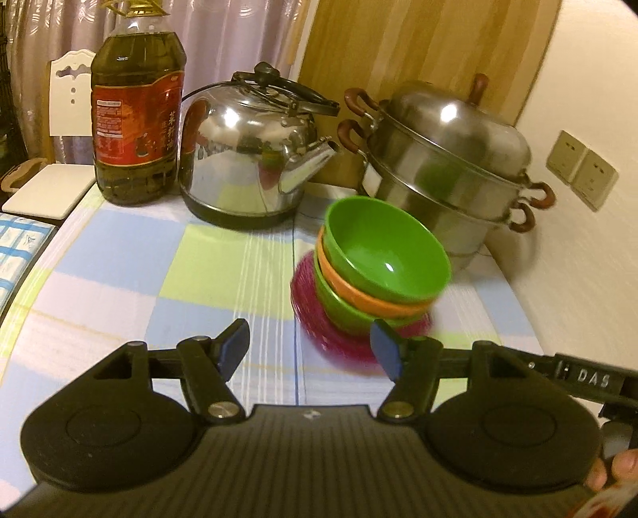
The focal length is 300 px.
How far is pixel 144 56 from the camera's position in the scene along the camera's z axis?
0.961 ft

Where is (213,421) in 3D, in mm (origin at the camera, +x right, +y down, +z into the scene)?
(-22, 38, 56)

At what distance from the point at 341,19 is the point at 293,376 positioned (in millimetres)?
569

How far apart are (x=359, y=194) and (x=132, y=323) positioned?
40.4 centimetres

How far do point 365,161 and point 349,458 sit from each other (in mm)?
473

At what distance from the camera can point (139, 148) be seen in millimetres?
380

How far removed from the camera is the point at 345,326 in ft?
1.026

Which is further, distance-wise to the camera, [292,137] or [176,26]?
[176,26]

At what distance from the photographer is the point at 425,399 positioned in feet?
0.207

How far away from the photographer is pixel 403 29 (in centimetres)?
42.0

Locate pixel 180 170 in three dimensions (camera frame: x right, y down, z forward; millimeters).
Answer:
(-216, -136, 446)

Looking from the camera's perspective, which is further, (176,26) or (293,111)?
(176,26)

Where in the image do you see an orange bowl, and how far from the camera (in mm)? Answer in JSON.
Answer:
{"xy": [359, 292], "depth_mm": 270}

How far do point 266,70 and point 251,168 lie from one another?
0.513 feet

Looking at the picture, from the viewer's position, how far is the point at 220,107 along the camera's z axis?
0.383m

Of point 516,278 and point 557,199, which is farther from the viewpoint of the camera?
point 516,278

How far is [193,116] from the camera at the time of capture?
0.387 metres

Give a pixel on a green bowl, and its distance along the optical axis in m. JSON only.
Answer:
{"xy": [384, 249], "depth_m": 0.369}

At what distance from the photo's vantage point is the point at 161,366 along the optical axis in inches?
3.27
